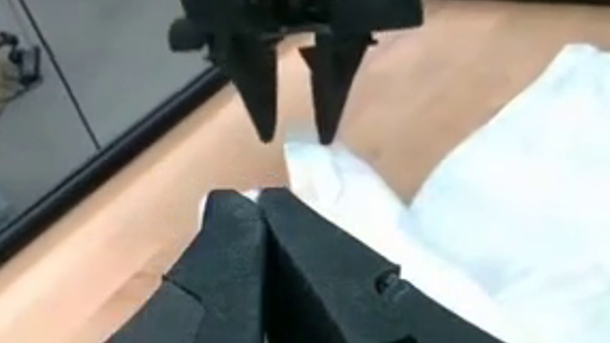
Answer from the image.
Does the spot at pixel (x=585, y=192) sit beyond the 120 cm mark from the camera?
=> No.
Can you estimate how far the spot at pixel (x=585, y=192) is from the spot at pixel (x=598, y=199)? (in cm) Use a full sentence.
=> The distance of the spot at pixel (x=598, y=199) from the spot at pixel (x=585, y=192) is about 1.0 cm.
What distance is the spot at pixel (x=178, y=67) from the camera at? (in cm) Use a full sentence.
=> Along the camera's viewing axis, the spot at pixel (x=178, y=67) is 291.2 cm out.
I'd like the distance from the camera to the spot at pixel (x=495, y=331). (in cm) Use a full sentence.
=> In camera coordinates, the spot at pixel (x=495, y=331) has a depth of 39.9 cm.
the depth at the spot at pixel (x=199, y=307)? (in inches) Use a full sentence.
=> The depth of the spot at pixel (x=199, y=307) is 2.7 in.
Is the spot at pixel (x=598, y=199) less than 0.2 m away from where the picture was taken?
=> No.
